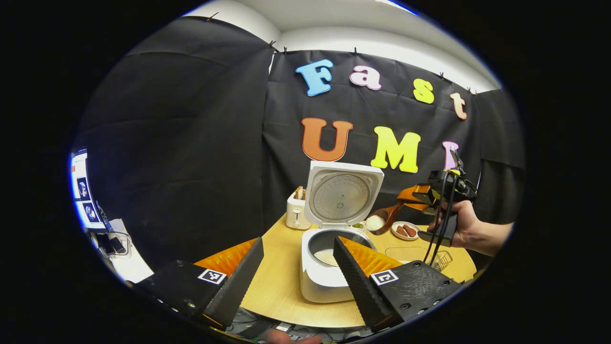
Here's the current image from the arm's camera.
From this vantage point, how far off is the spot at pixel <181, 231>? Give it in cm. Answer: roughly 53.9cm
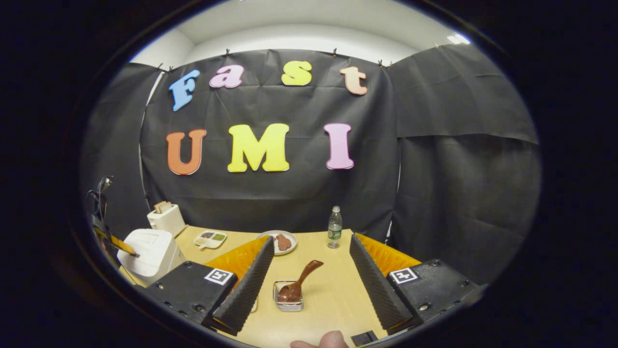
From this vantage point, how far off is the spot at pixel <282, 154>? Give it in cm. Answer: roughly 88.7cm
